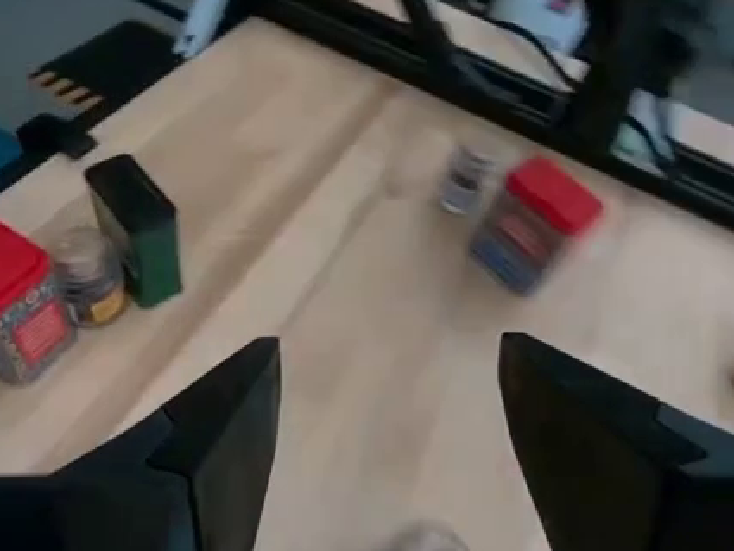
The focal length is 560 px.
The spot at (61, 259) has a depth from the camera of 29.8 cm.
Relative to the camera, the spot at (513, 482) sits at a depth of 34.4 cm.
Between the spot at (517, 320) and the spot at (508, 458), the nearer to the camera turns out to be the spot at (508, 458).
The depth at the spot at (334, 299) is 39.5 cm.
